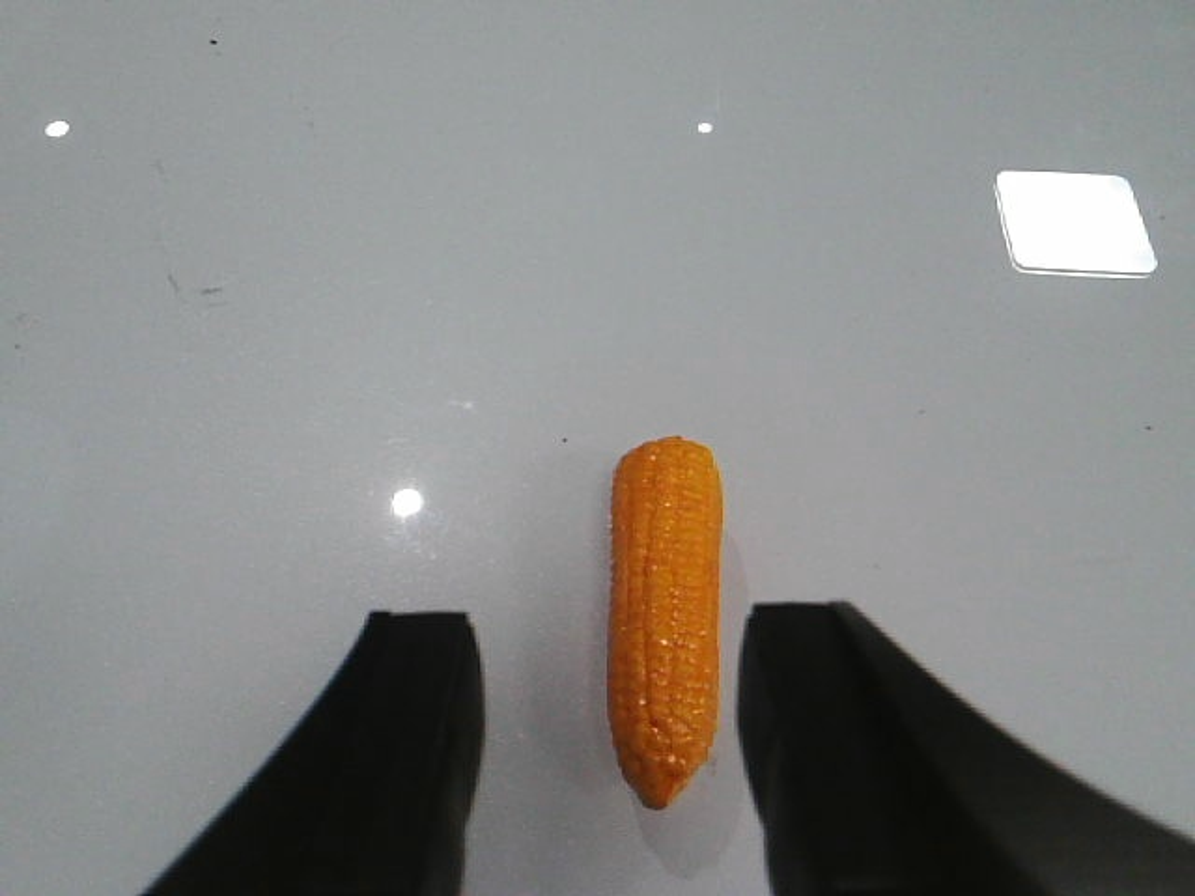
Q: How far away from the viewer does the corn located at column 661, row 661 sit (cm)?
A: Approx. 30.8 cm.
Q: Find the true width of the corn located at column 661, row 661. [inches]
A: Approx. 1.5 in.
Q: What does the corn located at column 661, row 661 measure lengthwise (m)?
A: Approx. 0.134 m.
